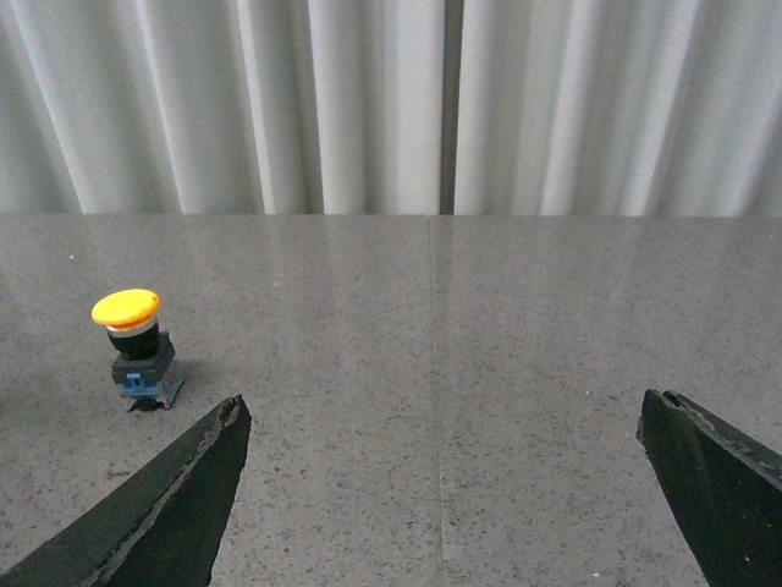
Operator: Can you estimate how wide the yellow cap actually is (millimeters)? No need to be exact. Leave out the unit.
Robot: 38
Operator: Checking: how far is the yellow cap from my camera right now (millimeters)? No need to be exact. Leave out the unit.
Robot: 294
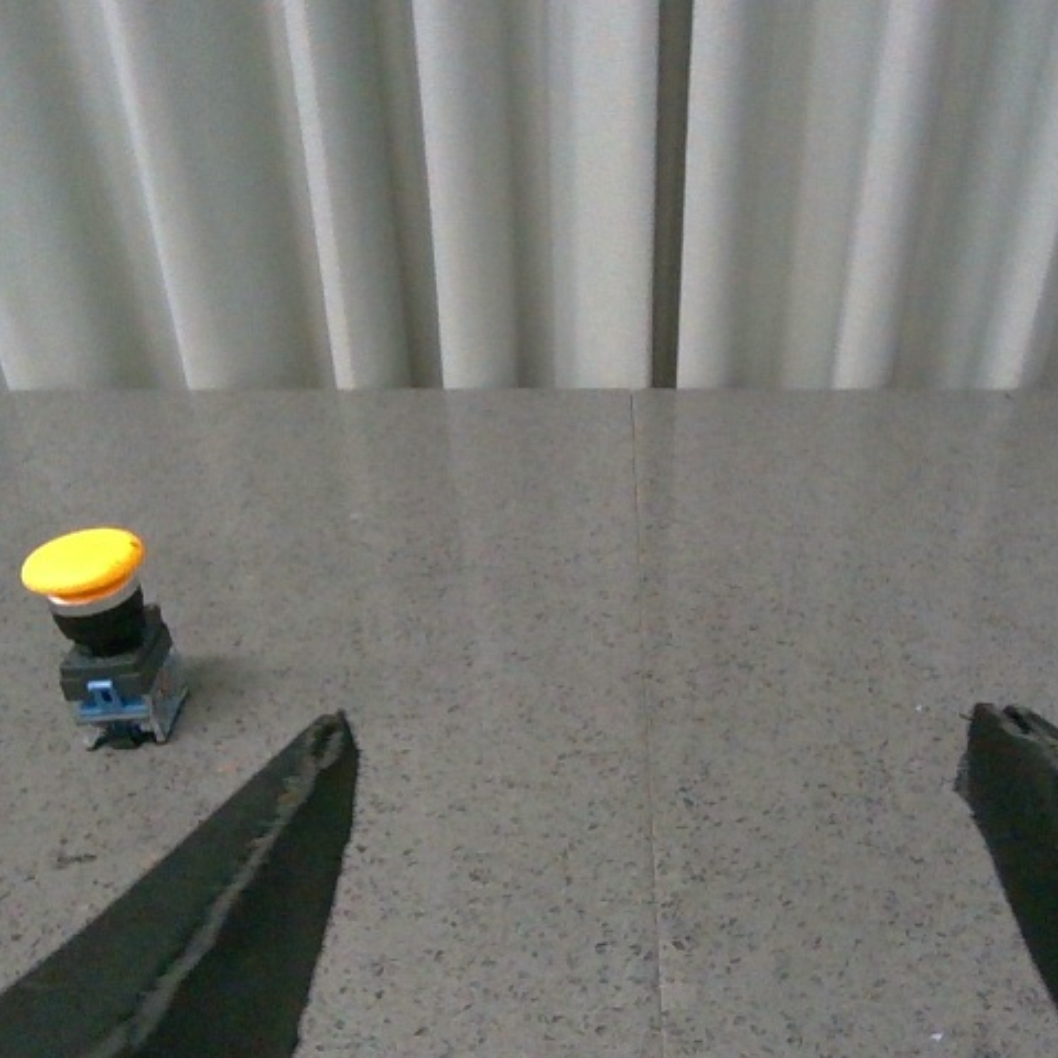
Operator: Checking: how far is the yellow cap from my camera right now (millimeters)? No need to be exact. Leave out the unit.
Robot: 294
